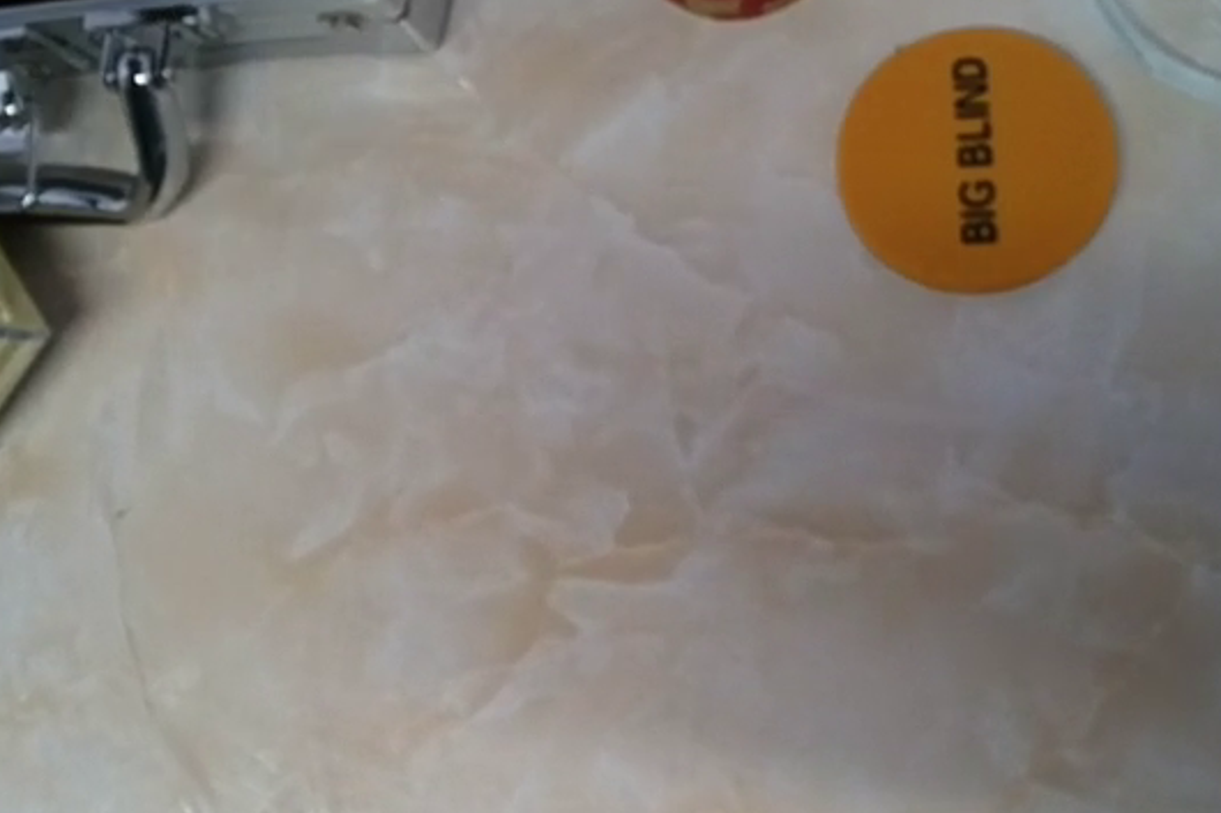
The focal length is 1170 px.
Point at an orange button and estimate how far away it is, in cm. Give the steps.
Location: (980, 157)
Opposite edges: (839, 161), (1118, 161)
Apparent size = 1118 - 839 = 279 px
True size ≈ 4.9 cm
Distance from the camera = focal length · true size / apparent size = 1170 · 4.9 / 279 = 20.5 cm
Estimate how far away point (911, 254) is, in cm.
19.9
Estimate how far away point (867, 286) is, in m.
0.202
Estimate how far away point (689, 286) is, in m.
0.212
